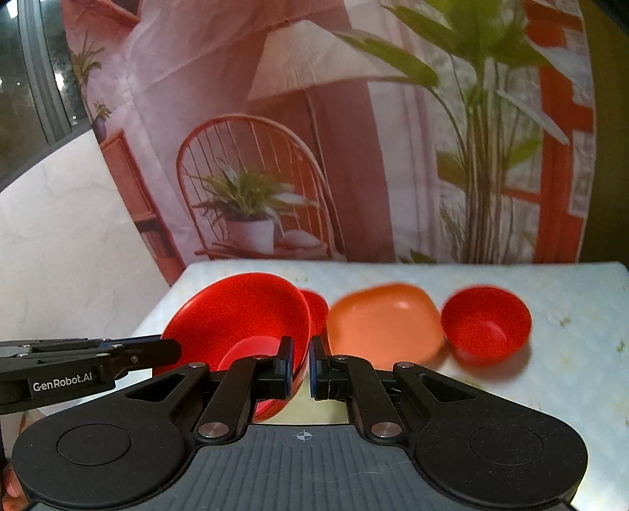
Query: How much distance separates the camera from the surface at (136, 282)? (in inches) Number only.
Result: 43.8
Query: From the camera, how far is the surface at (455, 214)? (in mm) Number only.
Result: 471
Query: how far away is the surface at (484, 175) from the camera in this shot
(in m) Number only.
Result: 0.402
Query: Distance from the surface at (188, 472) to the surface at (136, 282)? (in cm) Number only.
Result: 127.0
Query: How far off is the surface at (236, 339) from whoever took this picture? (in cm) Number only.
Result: 21.1
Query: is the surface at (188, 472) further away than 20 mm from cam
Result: Yes
